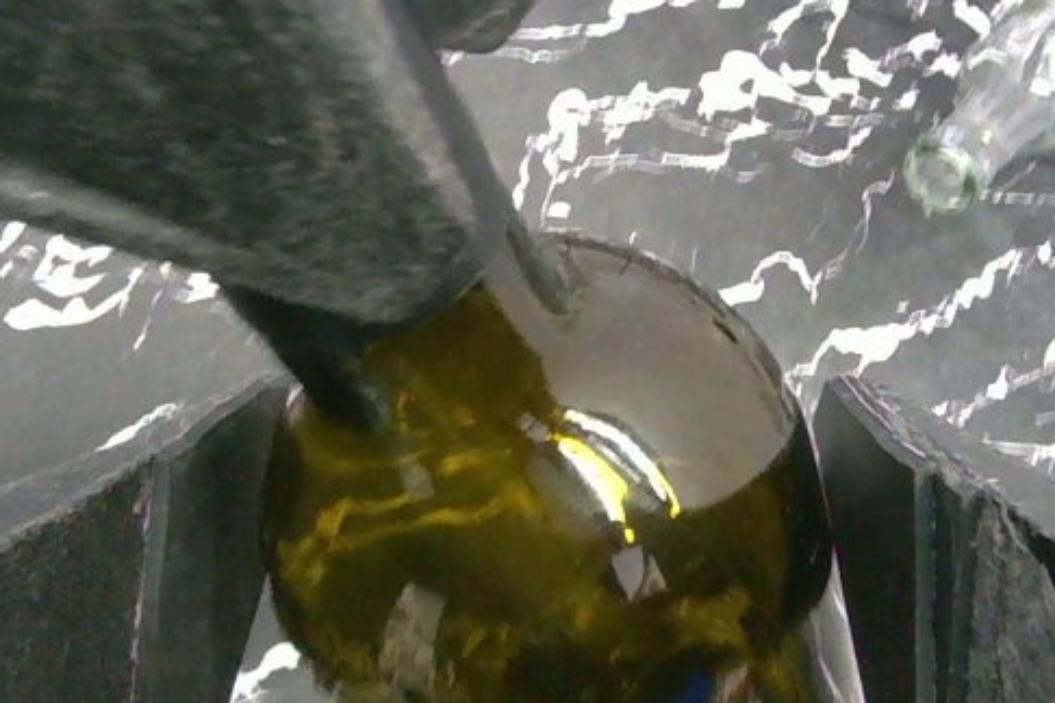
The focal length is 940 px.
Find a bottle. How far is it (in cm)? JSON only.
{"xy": [548, 547], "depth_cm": 9.8}
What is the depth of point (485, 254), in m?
0.068
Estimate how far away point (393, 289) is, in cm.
6.3
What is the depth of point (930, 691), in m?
0.103
